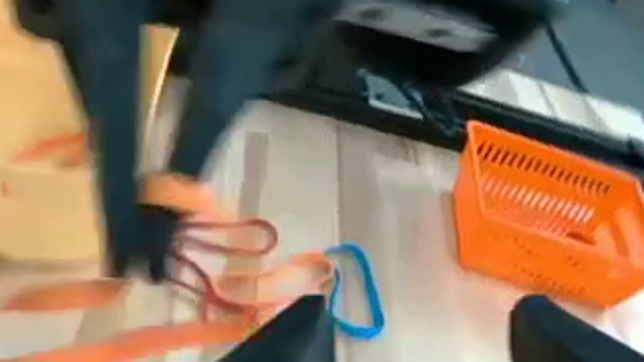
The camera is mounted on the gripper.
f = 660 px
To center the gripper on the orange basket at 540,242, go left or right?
Right, as far as I can tell.
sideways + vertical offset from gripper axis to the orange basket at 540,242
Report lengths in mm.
You'd move 102mm right and 112mm down.
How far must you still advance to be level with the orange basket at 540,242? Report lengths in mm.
306mm in the pointing direction.
